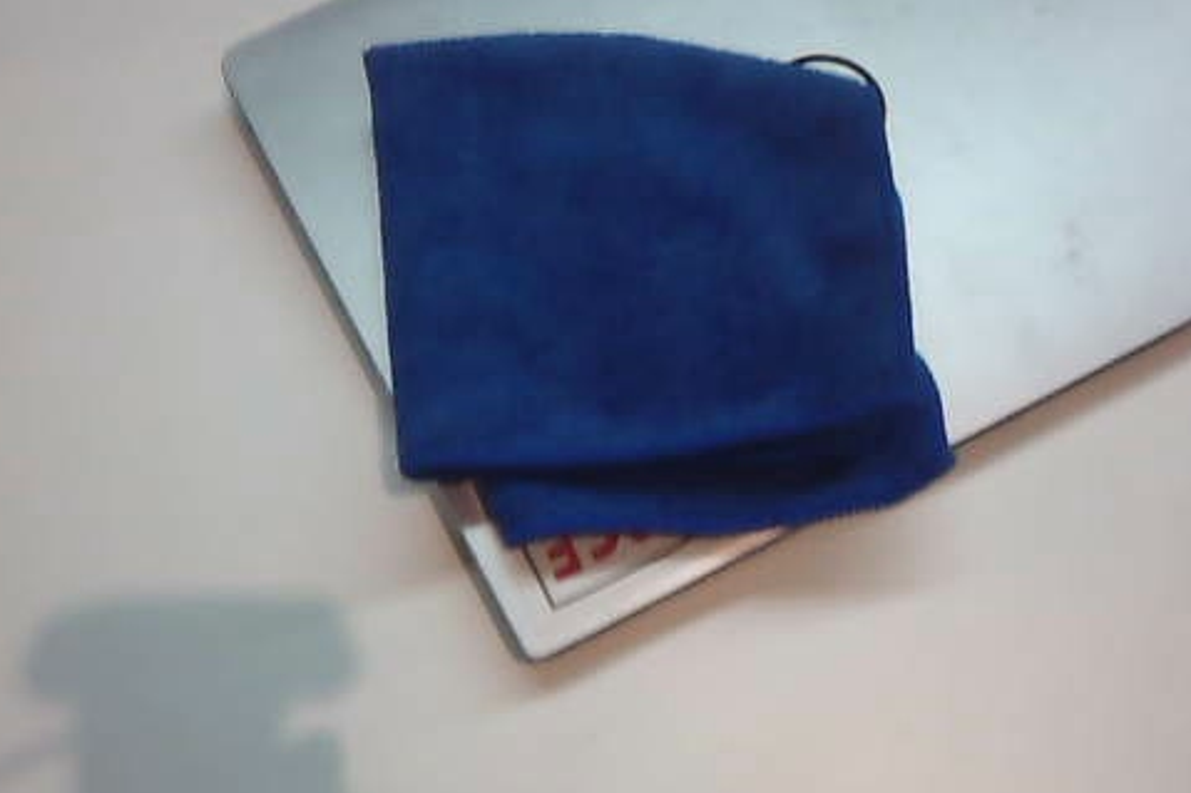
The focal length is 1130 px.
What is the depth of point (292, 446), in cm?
35.9
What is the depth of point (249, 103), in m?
0.369
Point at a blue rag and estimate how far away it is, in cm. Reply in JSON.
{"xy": [642, 237], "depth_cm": 32.3}
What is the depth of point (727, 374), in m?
0.314
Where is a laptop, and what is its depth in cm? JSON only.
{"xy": [1112, 63], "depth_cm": 36.2}
